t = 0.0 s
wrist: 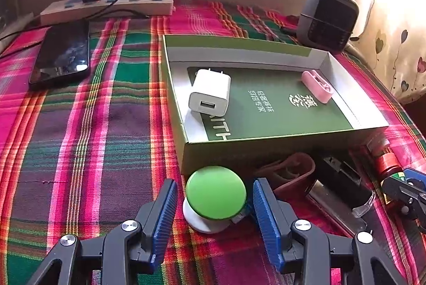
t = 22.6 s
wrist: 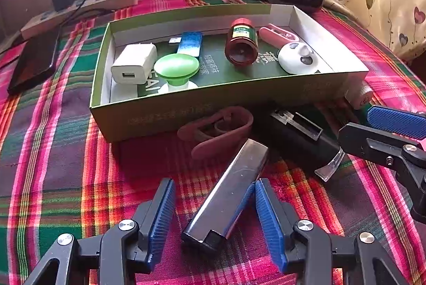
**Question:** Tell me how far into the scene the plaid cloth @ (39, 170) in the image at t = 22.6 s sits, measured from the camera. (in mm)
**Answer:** 125 mm.

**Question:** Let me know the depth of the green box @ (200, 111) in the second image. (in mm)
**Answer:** 143 mm.

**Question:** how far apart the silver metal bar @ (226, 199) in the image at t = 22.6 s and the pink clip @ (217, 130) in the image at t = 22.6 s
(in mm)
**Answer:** 48 mm.

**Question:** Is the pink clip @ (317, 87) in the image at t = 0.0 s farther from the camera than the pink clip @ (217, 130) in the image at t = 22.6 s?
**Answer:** Yes.

